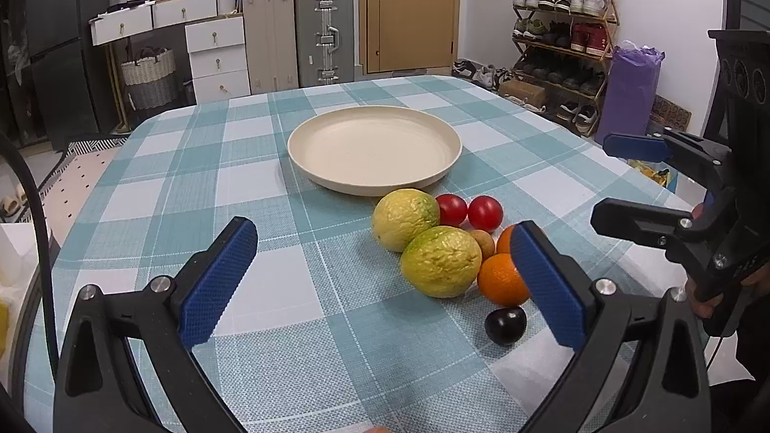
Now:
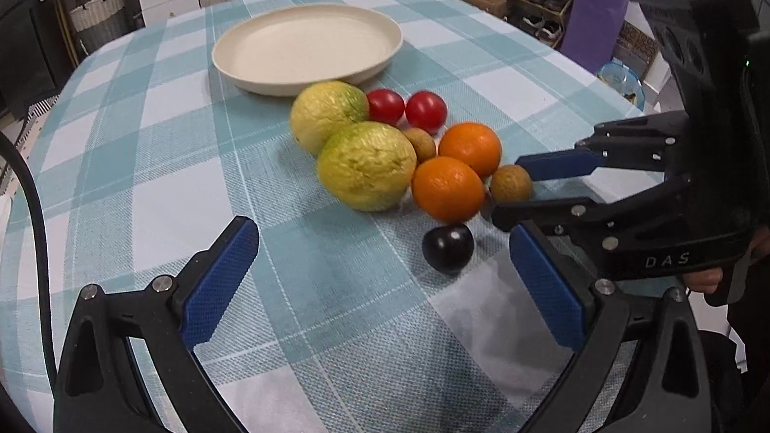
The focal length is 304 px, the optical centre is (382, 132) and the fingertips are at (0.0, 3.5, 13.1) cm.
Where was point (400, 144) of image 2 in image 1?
[471, 244]
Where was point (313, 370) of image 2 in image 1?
[391, 423]
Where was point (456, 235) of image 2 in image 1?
[513, 315]
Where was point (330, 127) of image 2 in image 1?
[411, 229]
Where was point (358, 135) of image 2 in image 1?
[439, 238]
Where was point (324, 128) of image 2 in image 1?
[405, 230]
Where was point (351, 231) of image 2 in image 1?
[425, 314]
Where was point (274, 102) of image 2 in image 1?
[348, 199]
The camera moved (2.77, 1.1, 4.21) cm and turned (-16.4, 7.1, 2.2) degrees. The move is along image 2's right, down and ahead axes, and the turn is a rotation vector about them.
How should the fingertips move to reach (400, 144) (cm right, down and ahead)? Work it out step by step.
Same point in image 1: (471, 244)
Lens distortion: too large to triangulate
Depth by eye ≈ 17.1 cm
Right of the camera = (x - centre x) × depth / focal length = (400 - 382) × 17.1 / 304 = 1.0 cm
Down from the camera = (y - centre y) × depth / focal length = (144 - 132) × 17.1 / 304 = 0.7 cm
From the fingertips = (right, down, depth) - fingertips = (1.0, 0.7, 17.1) - (0.0, 3.5, 13.1) = (1.0, -2.8, 4.0) cm
Between the fingers? no
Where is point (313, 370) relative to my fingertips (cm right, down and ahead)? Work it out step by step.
Same point in image 1: (391, 423)
Lens distortion: too large to triangulate
Depth by eye ≈ 11.3 cm
Right of the camera ≈ -3.4 cm
Down from the camera ≈ 11.8 cm
From the fingertips = (right, down, depth) - fingertips = (-3.4, 11.8, 11.3) - (0.0, 3.5, 13.1) = (-3.4, 8.3, -1.8) cm
Between the fingers? no
